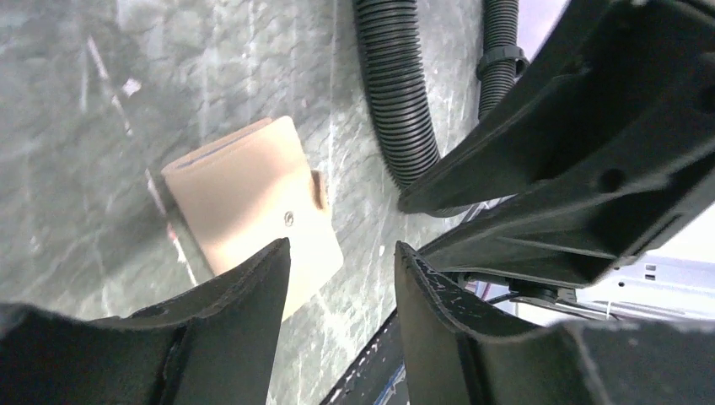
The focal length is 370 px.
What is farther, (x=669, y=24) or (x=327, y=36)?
(x=327, y=36)

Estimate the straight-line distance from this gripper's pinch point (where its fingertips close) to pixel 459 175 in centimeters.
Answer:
6.7

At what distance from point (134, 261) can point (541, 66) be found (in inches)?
7.86

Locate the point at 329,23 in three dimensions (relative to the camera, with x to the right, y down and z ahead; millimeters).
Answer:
(-20, -132, 264)

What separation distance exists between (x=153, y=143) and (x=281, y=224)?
0.075 meters

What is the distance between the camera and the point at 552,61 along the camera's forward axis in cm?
14.5

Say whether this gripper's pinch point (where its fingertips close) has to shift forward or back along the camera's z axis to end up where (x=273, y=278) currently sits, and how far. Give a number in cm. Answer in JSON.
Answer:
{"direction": "back", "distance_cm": 3.3}

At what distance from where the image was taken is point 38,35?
0.135 metres

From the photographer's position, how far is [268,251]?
0.408 ft

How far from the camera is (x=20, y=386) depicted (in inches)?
1.33

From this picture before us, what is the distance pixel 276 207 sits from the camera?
7.92 inches

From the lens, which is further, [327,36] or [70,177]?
[327,36]

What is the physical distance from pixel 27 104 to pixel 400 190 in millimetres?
287

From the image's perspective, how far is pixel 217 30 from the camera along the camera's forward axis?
19.3cm

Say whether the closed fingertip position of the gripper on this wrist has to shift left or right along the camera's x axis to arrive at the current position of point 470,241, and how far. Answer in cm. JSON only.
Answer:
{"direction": "right", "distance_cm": 5.3}

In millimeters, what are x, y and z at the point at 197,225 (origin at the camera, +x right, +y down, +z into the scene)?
(-80, 11, 183)

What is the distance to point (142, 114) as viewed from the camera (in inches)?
6.57

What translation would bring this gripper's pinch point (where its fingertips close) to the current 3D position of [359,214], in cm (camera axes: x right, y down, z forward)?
(0.9, -0.9, 16.6)

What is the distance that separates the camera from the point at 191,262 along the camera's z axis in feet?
0.631

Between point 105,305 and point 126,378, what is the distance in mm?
140

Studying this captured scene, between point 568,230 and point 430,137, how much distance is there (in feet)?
0.575

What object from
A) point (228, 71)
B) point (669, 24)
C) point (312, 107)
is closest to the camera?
point (669, 24)

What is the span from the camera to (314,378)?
283mm

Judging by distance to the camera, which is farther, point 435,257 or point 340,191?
point 340,191

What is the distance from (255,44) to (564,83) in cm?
16.5

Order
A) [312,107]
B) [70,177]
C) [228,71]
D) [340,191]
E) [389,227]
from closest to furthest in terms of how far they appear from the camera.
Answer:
[70,177] < [228,71] < [312,107] < [340,191] < [389,227]

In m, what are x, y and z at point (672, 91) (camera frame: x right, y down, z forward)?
(0.095, -0.034, 0.108)
